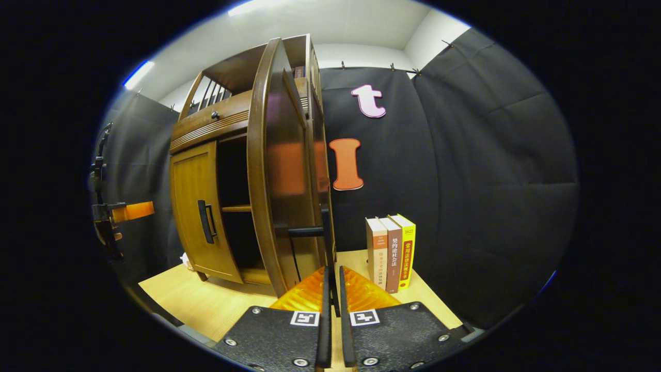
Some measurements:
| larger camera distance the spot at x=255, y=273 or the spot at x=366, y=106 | The spot at x=366, y=106 |
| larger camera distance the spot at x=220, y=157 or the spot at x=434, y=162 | The spot at x=434, y=162 |
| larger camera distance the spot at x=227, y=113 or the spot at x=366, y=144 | The spot at x=366, y=144 |
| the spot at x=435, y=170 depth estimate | 882 millimeters |
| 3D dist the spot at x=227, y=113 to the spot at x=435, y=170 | 1093 millimeters |
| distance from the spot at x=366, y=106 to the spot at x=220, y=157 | 889 millimeters |
